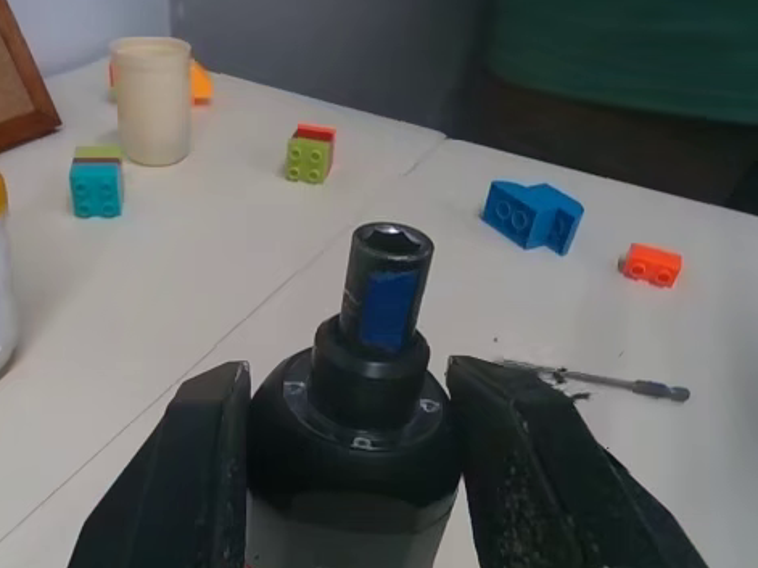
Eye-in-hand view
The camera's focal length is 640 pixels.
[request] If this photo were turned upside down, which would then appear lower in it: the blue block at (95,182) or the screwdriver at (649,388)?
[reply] The blue block
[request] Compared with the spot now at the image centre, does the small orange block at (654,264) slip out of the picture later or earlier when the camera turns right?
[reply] Later
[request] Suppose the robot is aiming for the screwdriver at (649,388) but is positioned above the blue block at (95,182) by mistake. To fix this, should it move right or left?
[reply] Right
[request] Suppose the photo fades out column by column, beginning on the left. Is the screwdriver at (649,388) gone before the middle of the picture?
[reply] No
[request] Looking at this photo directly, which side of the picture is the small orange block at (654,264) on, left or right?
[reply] Right
